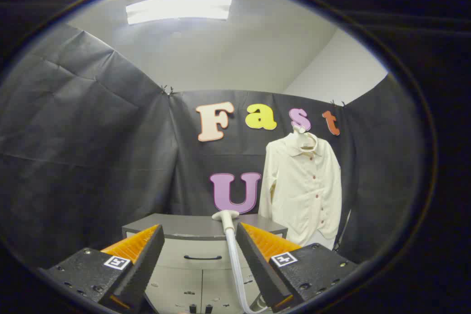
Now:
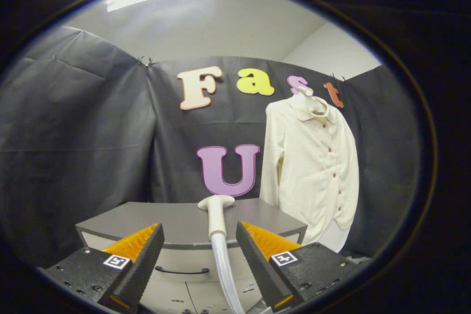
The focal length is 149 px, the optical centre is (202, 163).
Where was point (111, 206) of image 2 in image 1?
[140, 216]
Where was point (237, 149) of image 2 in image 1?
[243, 176]
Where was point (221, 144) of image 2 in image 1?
[230, 171]
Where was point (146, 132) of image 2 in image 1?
[170, 158]
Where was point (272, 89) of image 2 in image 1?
[274, 124]
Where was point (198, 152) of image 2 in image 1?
[211, 177]
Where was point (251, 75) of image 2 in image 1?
[258, 110]
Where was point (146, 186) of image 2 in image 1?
[168, 203]
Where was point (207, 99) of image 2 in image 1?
[221, 133]
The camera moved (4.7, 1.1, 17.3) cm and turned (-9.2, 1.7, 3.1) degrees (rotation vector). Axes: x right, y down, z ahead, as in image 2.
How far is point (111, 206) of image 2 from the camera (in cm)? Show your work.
Same point in image 1: (140, 216)
Lens distortion: too large to triangulate
Depth ≈ 46.0 cm
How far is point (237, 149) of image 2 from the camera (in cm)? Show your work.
Same point in image 1: (243, 176)
Lens distortion: small
Corrected for the turn = (243, 176) rotated by (9.2, -1.7, -3.1) degrees = (238, 150)
Disparity in x = 238 - 237 = 1 px, too small to triangulate
Depth ≈ 67.4 cm
